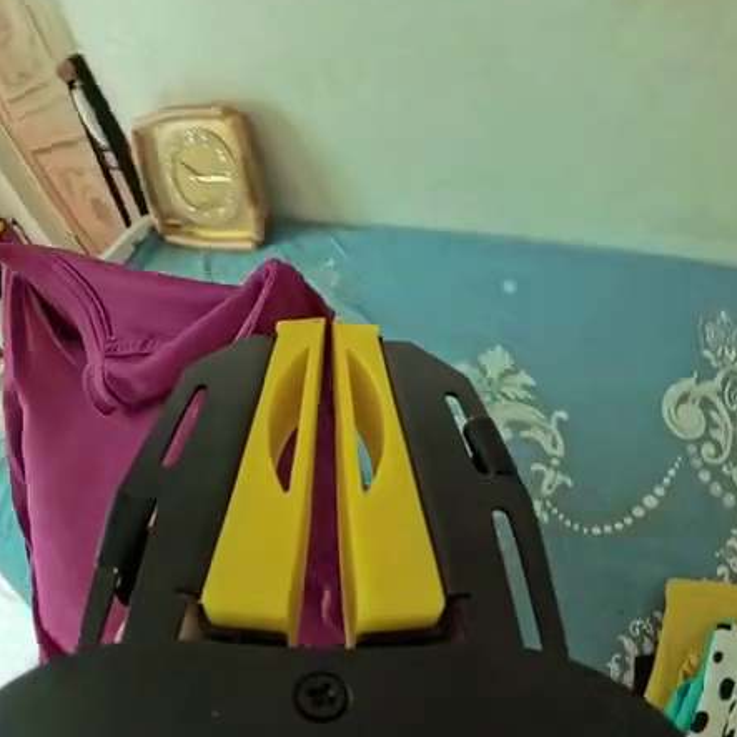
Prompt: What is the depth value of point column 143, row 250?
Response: I'd estimate 1.234 m.

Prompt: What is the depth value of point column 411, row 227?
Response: I'd estimate 1.060 m.

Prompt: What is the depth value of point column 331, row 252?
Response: I'd estimate 1.064 m.

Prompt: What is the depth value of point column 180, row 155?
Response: I'd estimate 1.079 m.

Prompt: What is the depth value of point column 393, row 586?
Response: I'd estimate 0.066 m.

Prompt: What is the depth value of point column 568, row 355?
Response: I'd estimate 0.746 m.

